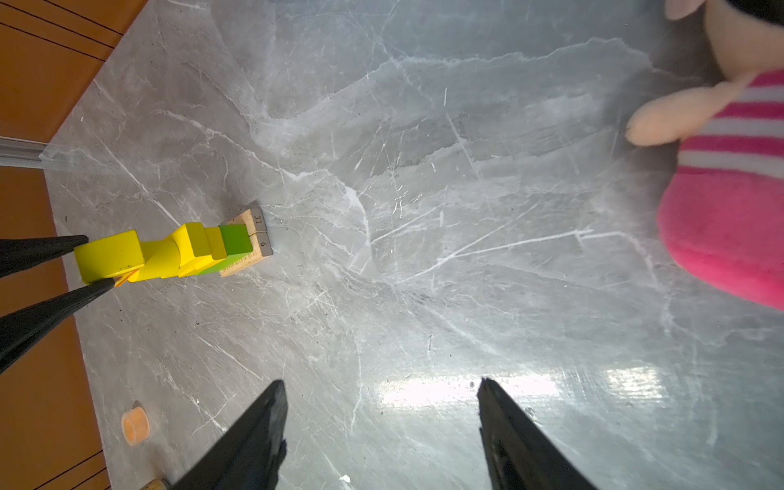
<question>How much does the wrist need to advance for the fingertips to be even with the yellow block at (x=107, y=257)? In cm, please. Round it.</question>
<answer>Approx. 11 centimeters.</answer>
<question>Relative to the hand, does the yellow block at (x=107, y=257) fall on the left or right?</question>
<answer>Left.</answer>
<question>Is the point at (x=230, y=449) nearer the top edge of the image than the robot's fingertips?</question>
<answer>No.</answer>
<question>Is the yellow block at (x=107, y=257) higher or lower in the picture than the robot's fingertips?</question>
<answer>Higher.</answer>
